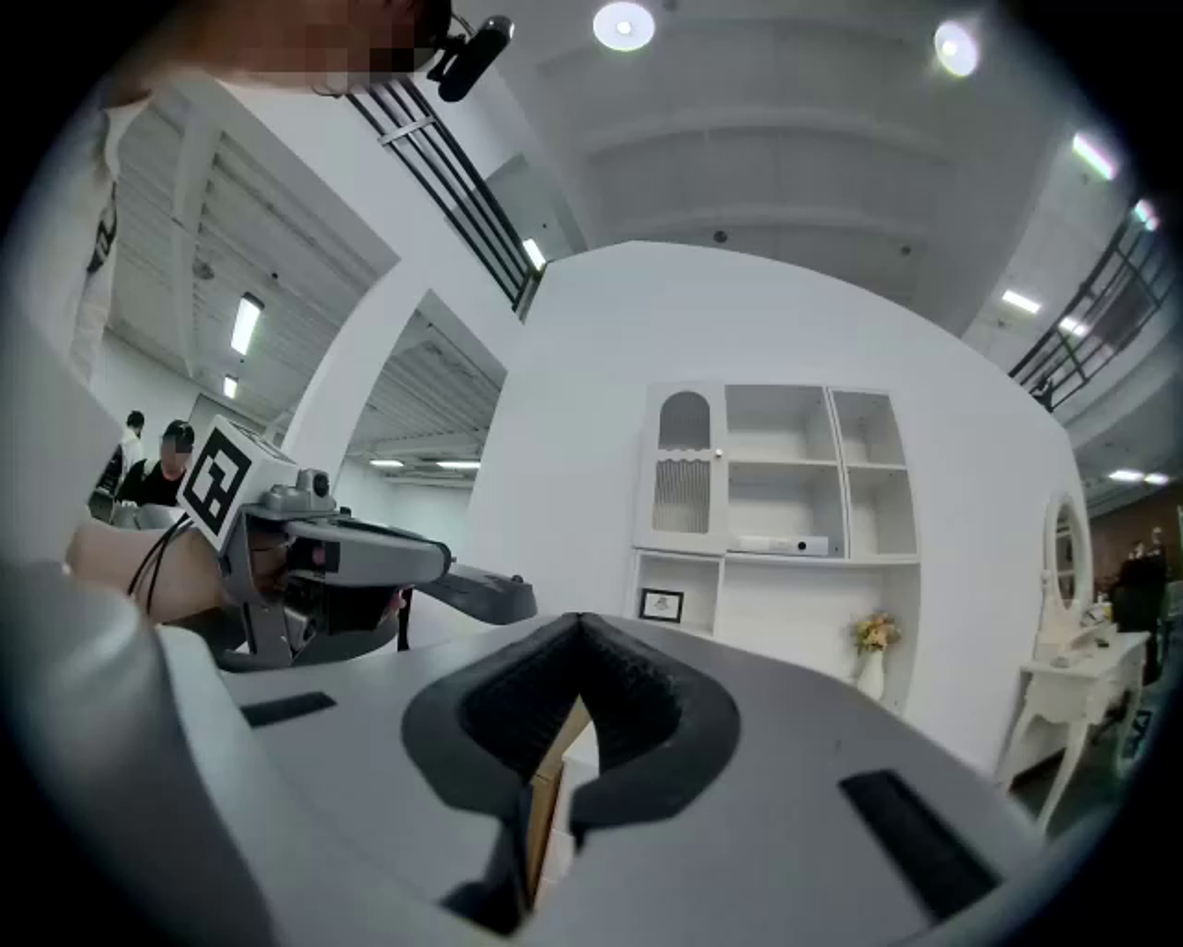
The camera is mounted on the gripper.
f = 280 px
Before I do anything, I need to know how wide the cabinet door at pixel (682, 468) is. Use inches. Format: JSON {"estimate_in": 11.1}
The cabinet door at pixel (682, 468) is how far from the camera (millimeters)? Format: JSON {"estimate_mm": 923}
